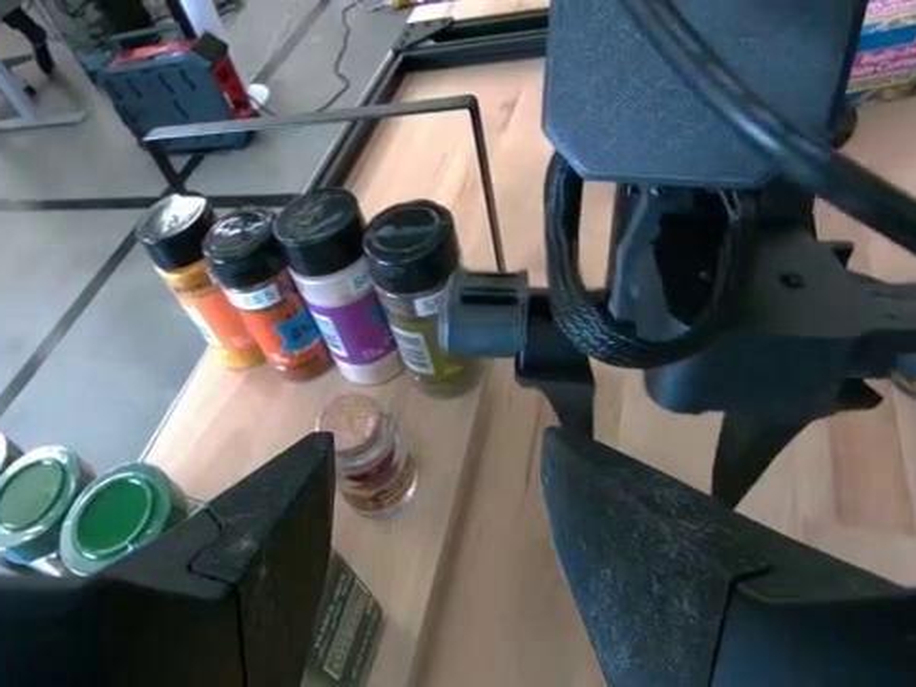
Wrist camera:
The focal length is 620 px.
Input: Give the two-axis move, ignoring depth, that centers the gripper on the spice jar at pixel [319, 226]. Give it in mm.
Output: 38 left, 10 up
